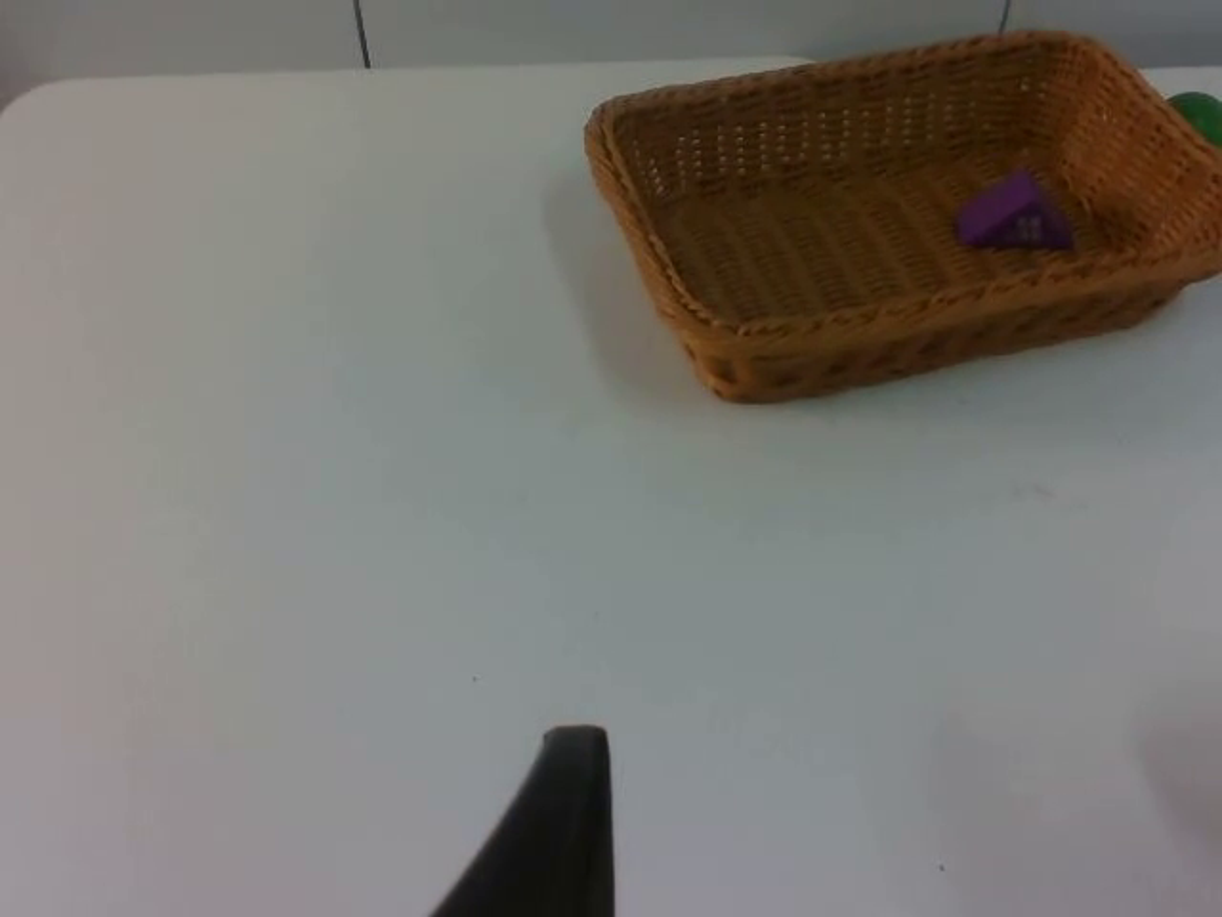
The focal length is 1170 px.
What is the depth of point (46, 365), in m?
0.576
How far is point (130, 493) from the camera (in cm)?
52.1
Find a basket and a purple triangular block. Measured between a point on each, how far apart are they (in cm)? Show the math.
Basket: at (787, 201), depth ≈ 65.7 cm
Purple triangular block: at (1012, 214), depth ≈ 60.9 cm
Gap across the image ≈ 11.1 cm
Depth gap = 65.7 − 60.9 = 4.8 cm
Distance = √(gap across the image² + depth gap²) = √(11.1² + 4.8²) = 12.1 cm
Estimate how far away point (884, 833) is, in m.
0.420
